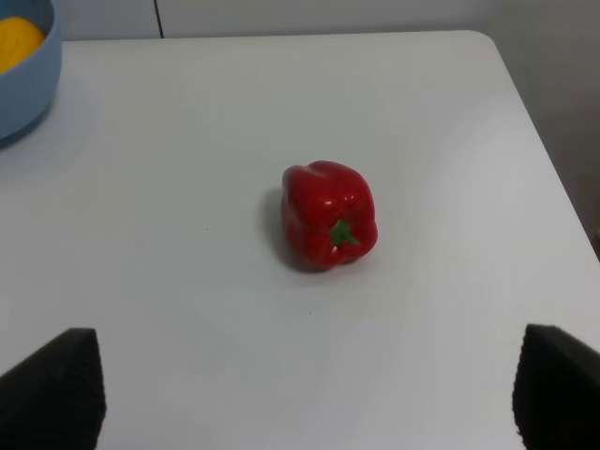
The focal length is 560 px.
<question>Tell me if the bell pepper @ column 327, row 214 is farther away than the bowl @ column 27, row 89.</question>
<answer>No</answer>
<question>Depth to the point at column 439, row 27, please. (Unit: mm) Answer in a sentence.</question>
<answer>The camera is 688 mm from the point at column 439, row 27.</answer>
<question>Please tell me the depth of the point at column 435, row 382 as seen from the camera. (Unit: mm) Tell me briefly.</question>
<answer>397 mm, roughly.</answer>
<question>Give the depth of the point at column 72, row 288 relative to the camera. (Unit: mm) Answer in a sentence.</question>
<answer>It's about 444 mm away.</answer>
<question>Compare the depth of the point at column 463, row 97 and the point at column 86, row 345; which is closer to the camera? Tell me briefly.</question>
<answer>The point at column 86, row 345, it seems.</answer>
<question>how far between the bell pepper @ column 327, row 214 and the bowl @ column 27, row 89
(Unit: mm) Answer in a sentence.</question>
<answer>That's roughly 285 mm.</answer>
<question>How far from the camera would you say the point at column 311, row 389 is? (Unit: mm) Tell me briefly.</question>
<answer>393 mm or so.</answer>
